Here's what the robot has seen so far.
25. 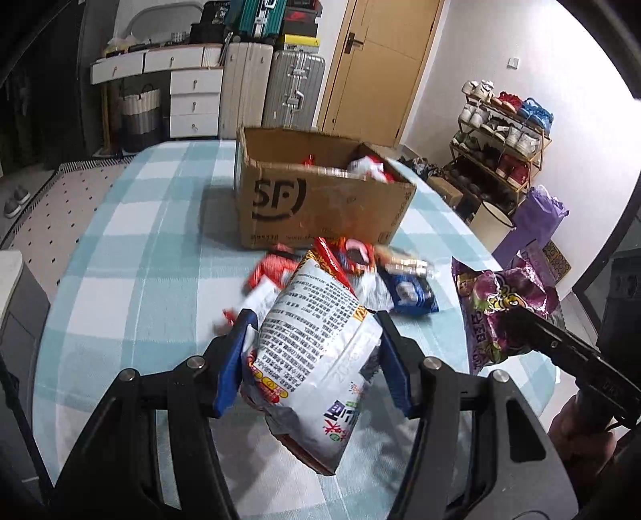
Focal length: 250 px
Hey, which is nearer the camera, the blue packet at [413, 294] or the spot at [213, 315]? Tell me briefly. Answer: That's the spot at [213, 315].
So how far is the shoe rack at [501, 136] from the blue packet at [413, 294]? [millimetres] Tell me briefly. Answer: Close to 1916 mm.
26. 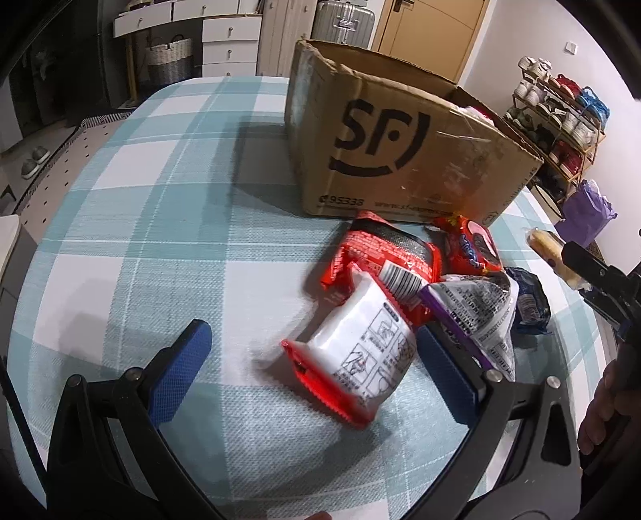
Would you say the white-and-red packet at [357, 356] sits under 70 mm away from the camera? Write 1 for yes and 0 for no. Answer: 0
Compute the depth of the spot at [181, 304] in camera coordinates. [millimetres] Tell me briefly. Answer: 150 mm or so.
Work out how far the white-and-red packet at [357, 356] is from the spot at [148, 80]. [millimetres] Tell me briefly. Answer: I'd say 2565 mm.
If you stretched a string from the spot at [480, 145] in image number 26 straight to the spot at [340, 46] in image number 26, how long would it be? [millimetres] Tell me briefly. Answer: Best guess: 211 mm.
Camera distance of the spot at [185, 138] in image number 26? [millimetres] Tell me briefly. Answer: Around 265 mm.
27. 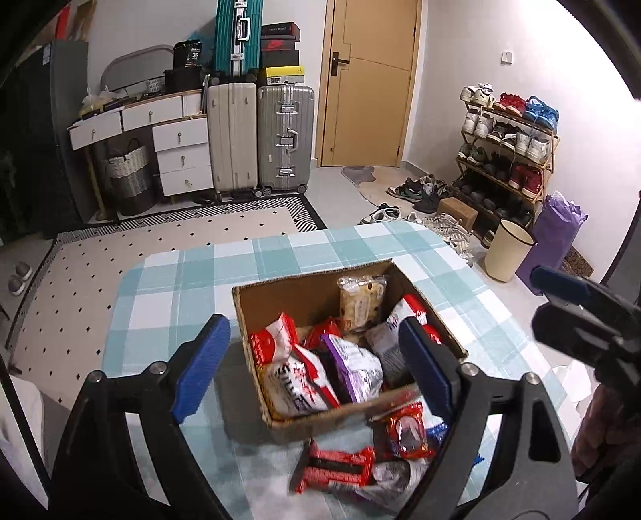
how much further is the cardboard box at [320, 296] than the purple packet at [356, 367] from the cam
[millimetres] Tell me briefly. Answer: The gap is 95 mm.
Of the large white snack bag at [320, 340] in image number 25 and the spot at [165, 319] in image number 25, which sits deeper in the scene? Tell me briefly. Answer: Looks like the spot at [165, 319] in image number 25.
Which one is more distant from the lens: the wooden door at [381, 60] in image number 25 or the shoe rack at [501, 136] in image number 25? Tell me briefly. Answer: That would be the wooden door.
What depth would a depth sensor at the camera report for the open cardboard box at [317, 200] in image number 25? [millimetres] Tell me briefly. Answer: Around 310 mm.
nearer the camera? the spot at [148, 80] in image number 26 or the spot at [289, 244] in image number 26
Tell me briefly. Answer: The spot at [289, 244] in image number 26, it seems.
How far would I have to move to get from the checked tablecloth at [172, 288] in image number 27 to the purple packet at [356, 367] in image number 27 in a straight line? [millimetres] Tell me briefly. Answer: It's about 393 mm.
